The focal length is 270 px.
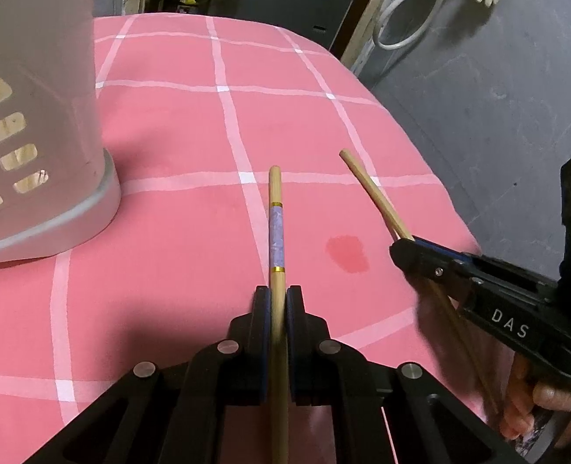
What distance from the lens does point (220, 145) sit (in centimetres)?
16.5

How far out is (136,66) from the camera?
0.17 metres

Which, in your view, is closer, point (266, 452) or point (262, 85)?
point (266, 452)

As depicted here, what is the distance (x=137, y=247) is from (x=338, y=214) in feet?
0.39

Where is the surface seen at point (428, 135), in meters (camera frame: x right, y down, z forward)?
(0.438, -0.288, 0.697)

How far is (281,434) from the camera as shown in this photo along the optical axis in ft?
0.29

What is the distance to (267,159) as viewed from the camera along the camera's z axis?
0.564ft

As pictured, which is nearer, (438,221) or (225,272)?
(225,272)

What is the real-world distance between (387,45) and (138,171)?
83.7 centimetres

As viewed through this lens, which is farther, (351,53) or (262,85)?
(351,53)

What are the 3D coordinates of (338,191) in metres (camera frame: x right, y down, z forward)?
(0.036, -0.027, 0.179)

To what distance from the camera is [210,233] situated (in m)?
0.13

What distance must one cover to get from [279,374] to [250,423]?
0.085ft

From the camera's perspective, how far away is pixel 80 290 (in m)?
0.10

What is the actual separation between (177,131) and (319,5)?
1152 millimetres

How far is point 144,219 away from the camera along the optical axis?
0.12m

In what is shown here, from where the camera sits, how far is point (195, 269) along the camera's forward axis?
0.397 ft

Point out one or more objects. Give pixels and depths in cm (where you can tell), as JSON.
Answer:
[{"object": "pink checked cloth", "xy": [168, 114], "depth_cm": 16.2}, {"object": "white perforated utensil holder", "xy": [10, 106]}]
